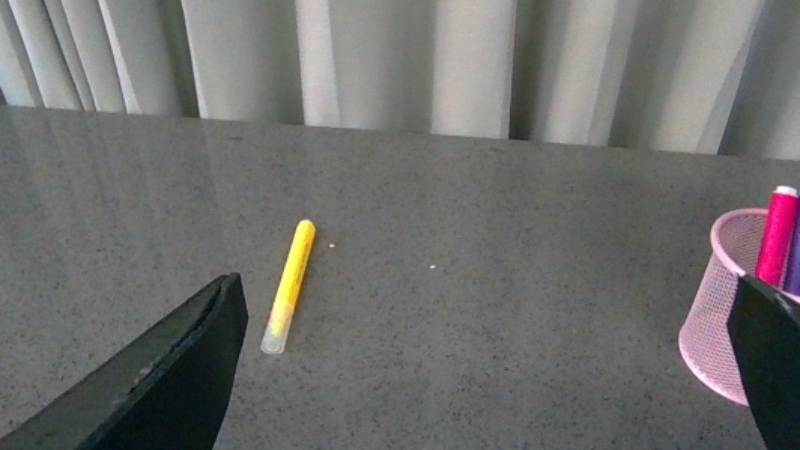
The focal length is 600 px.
[request] What is the yellow marker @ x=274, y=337's position relative to the fingertips, in the tool frame in cm? Return JSON. Positive means left and down and forward.
[reply] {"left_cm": 11.3, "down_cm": 23.3, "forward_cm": 22.2}
[request] Does the TCP fall short of the pink pen after 8 centimetres along its heading? Return JSON.
[reply] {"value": true}
[request] In the left-right direction, how far is the pink pen from the fingers in cm? Return JSON. Positive means left.
[reply] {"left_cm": -19.3}
